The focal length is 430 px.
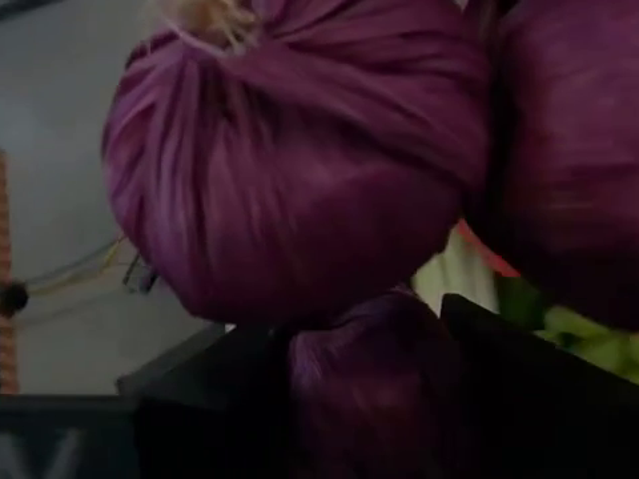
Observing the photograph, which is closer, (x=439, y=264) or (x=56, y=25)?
(x=439, y=264)

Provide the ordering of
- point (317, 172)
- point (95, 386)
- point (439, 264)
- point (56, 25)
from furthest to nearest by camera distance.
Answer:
1. point (56, 25)
2. point (95, 386)
3. point (439, 264)
4. point (317, 172)

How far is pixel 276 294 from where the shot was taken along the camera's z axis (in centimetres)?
6.9

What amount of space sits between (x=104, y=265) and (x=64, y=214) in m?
0.261

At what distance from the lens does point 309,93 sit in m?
0.064

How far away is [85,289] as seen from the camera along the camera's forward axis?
1547 mm

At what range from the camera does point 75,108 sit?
5.270ft

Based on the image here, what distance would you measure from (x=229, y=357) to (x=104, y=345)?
1.651 m

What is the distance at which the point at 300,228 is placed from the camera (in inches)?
2.55

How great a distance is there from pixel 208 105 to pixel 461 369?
70 millimetres

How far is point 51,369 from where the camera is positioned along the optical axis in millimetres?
1578

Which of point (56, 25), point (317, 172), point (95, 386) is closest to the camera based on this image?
point (317, 172)

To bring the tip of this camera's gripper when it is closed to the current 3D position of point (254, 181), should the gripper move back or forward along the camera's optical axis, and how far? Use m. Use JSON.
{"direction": "back", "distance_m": 0.044}

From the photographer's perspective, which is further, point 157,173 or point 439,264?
point 439,264

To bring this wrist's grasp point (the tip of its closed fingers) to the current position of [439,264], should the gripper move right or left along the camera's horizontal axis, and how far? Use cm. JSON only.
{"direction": "right", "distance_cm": 6.5}

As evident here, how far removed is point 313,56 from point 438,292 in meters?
0.239

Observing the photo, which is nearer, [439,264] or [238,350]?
[238,350]

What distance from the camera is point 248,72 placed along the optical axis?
0.211ft

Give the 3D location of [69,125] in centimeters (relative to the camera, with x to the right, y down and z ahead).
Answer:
(-91.8, -41.9, 160.9)

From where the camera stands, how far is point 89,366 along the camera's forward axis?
1526mm

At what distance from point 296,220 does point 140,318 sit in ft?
5.098

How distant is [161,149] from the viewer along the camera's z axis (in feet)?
0.221

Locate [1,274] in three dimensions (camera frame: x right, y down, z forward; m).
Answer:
(-1.213, 0.135, 1.672)

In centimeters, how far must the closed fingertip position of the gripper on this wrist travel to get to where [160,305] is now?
146.1

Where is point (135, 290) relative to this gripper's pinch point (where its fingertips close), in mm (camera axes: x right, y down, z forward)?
(-642, 155, 1378)

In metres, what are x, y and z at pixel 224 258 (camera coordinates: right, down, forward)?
(-0.015, 0.003, 0.067)

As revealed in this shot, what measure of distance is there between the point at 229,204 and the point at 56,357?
5.996ft
